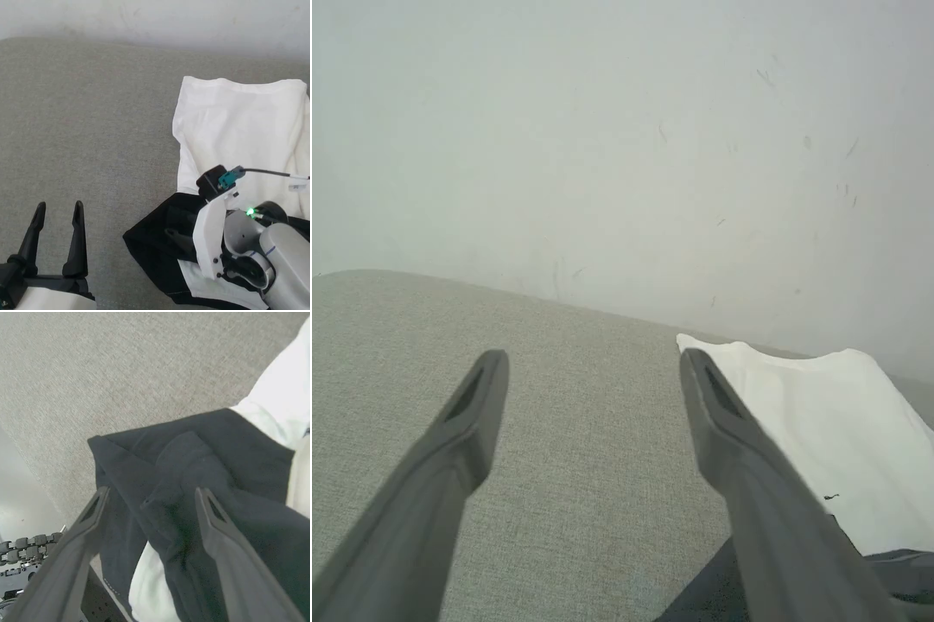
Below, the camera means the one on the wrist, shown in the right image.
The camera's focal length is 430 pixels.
- depth to the white cloth near (x=837, y=431): 39 cm
- depth to the spot at (x=578, y=280): 71 cm
- depth to the spot at (x=343, y=154): 63 cm
- depth to the spot at (x=360, y=44): 56 cm
- depth to the spot at (x=640, y=464): 31 cm
- depth to the spot at (x=551, y=209): 66 cm
